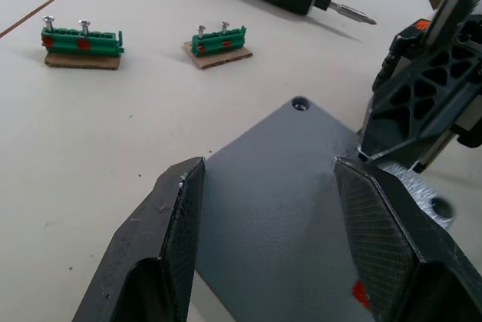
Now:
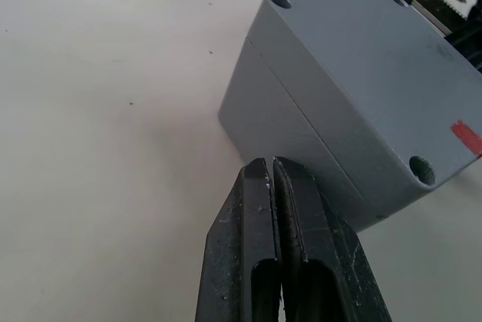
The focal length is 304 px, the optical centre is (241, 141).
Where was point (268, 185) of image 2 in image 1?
on the gripper
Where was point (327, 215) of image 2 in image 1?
on the gripper
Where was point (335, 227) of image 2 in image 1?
on the gripper
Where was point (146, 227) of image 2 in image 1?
out of view
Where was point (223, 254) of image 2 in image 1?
on the gripper
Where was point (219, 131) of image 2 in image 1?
hidden
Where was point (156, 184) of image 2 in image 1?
out of view
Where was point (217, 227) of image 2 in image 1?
on the gripper
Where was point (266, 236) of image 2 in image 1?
on the gripper
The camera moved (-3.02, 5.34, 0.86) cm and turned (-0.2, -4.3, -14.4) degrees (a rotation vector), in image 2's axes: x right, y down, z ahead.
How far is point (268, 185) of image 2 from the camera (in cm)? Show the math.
In image 1: it moves with the camera, so can't triangulate
Depth by eye ≈ 8.0 cm
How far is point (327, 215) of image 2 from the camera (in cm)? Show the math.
In image 1: it moves with the camera, so can't triangulate
Depth by eye ≈ 7.3 cm
